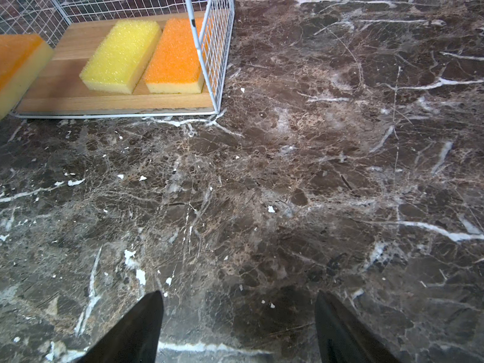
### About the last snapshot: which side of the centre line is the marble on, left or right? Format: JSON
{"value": "right"}

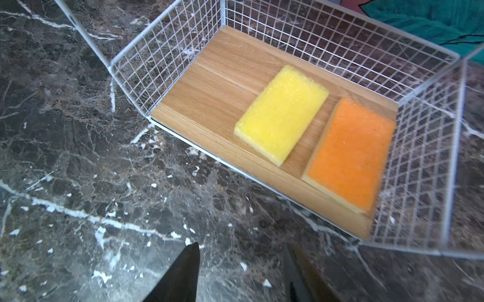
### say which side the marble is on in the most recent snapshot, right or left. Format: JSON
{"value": "left"}

